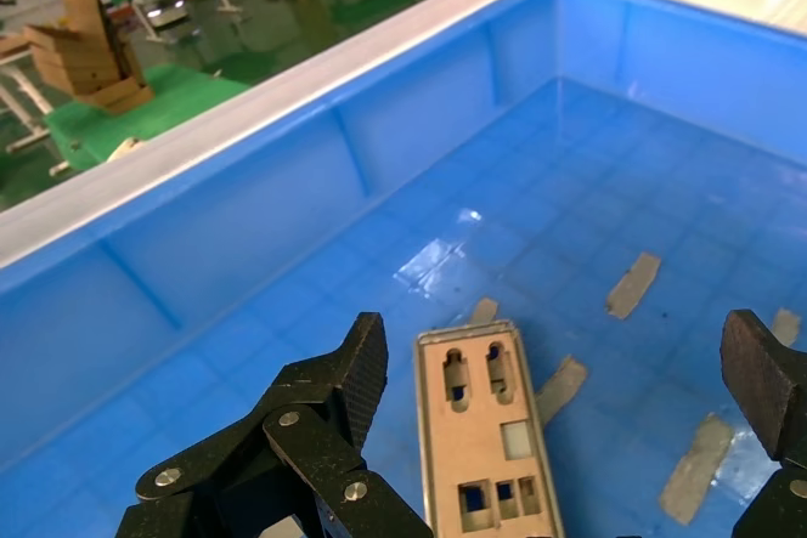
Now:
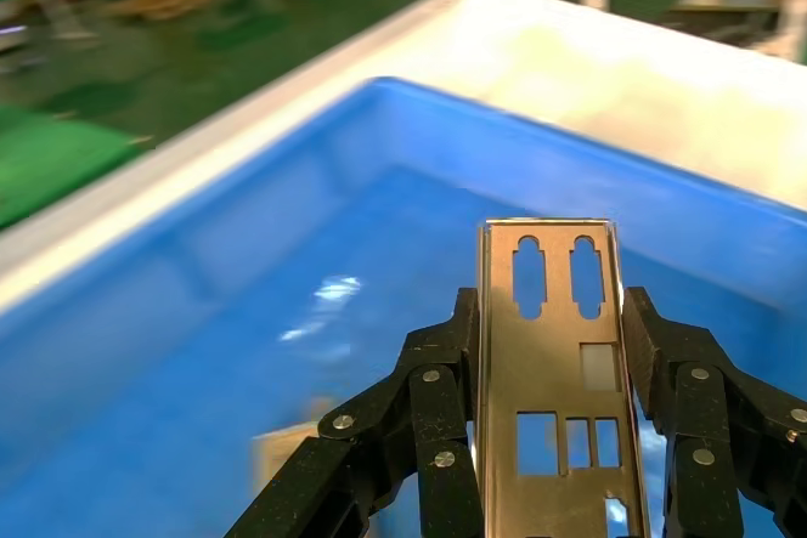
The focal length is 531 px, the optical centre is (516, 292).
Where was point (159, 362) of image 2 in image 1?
[316, 256]
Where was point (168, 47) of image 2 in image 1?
[304, 19]
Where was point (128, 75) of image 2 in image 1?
[269, 44]
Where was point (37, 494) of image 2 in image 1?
[205, 367]
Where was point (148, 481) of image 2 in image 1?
hidden
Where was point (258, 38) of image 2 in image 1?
[385, 9]
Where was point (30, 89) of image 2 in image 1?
[191, 57]
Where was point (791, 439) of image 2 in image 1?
on the gripper
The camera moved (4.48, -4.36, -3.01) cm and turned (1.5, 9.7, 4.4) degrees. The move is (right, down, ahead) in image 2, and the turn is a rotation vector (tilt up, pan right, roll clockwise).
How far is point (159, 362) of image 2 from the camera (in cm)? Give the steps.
In image 1: (316, 256)
Lens distortion: small
With the camera's turn undone = (316, 256) rotated by (-1.5, -9.7, -4.4) degrees = (204, 288)
Parallax in y = 288 - 362 = -74 px
Pixels from centre = 288 - 292 = -4 px
Depth = (focal length × move down - pixels from centre × move ahead) / parallax = (531 × (-4.36) - (-4) × (-3.01)) / (-74) = (-2315.16 - 12.04) / (-74) = -2327.2 / (-74) = 31.4 cm
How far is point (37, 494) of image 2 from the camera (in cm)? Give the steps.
In image 1: (205, 367)
Lens distortion: small
With the camera's turn undone = (205, 367) rotated by (-1.5, -9.7, -4.4) degrees = (76, 422)
Parallax in y = 422 - 494 = -72 px
Pixels from centre = 422 - 292 = 130 px
Depth = (focal length × move down - pixels from centre × move ahead) / parallax = (531 × (-4.36) - 130 × (-3.01)) / (-72) = (-2315.16 - (-391.3)) / (-72) = -1923.86 / (-72) = 26.7 cm
